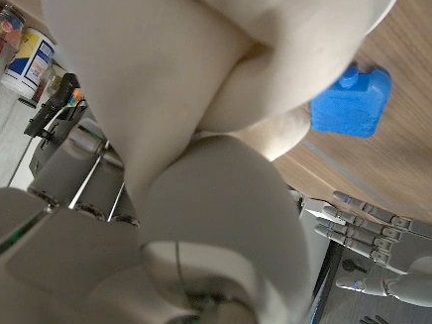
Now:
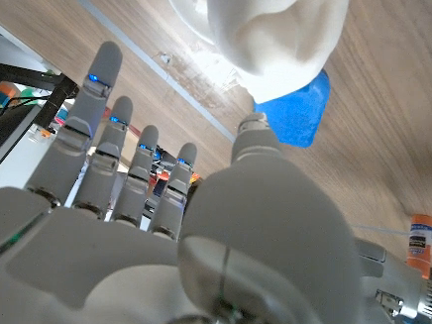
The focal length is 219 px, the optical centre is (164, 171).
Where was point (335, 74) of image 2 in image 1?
[397, 72]
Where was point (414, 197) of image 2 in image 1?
out of view
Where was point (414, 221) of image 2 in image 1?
out of view
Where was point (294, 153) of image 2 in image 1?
[355, 140]
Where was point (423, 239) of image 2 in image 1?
out of view
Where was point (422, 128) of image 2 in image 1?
out of view
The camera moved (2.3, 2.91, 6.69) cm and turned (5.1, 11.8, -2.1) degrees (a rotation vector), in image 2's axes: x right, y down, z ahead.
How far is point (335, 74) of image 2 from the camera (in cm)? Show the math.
Same point in image 1: (397, 72)
Lens distortion: small, but non-square pixels can throw off triangulation
Depth ≈ 25.1 cm
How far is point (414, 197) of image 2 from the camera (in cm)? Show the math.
Same point in image 1: out of view, so can't triangulate
Depth ≈ 37.0 cm
